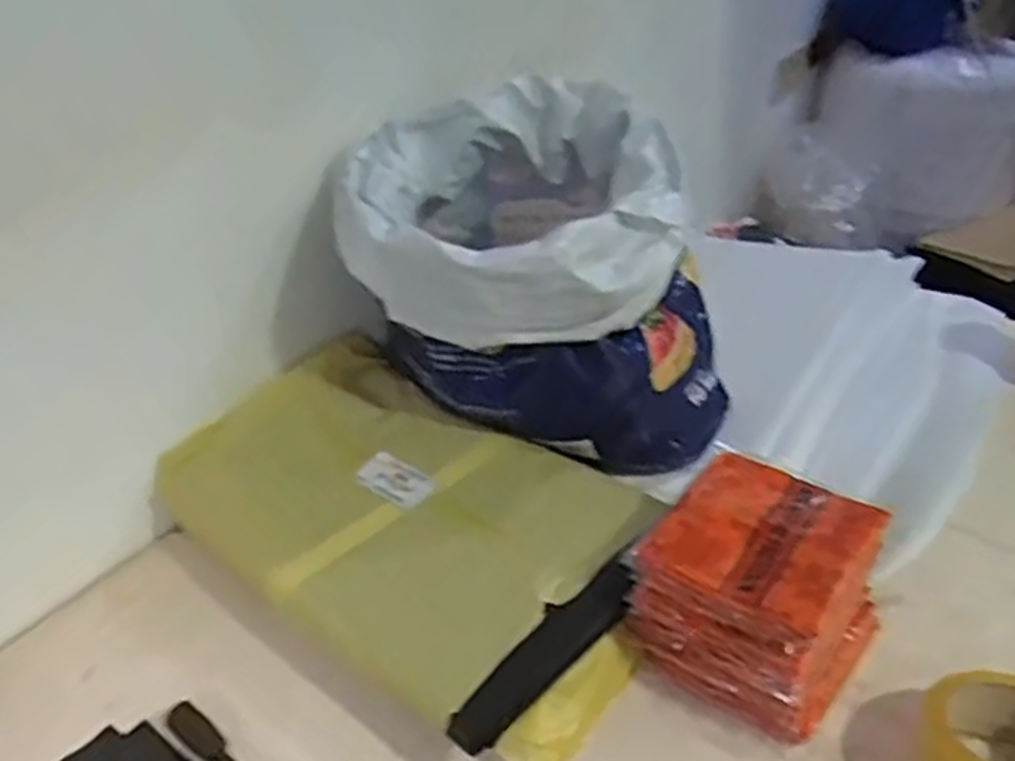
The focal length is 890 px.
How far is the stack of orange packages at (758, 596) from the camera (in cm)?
64.2
